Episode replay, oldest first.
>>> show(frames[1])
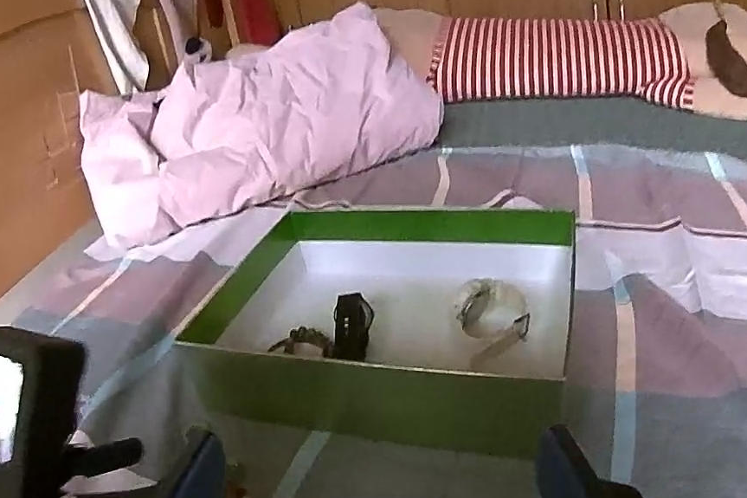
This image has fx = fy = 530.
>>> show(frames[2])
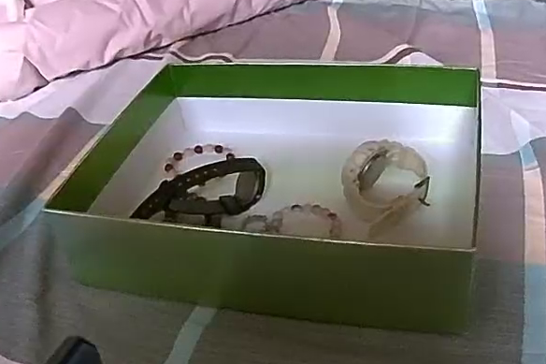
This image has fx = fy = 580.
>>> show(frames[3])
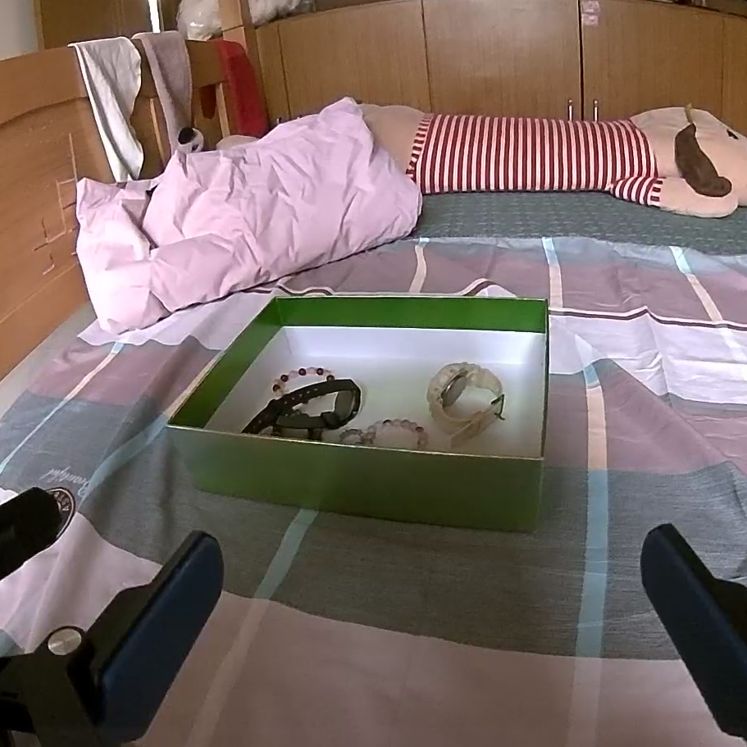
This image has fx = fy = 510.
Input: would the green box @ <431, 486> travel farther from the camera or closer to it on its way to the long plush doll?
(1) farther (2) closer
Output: (1)
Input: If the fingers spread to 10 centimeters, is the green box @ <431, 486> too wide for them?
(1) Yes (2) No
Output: (1)
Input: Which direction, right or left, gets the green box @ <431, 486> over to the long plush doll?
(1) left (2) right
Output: (2)
